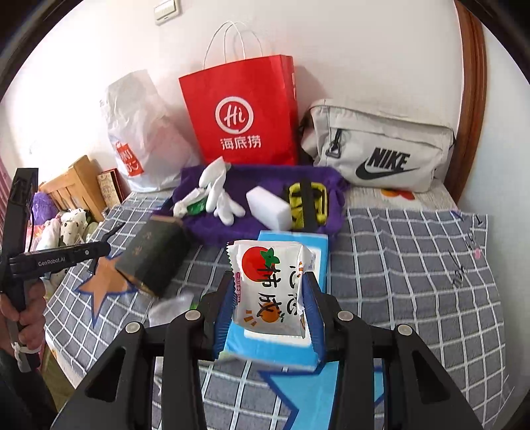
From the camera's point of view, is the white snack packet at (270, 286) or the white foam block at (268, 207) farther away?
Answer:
the white foam block
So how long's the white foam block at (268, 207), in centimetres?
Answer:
9.1 centimetres
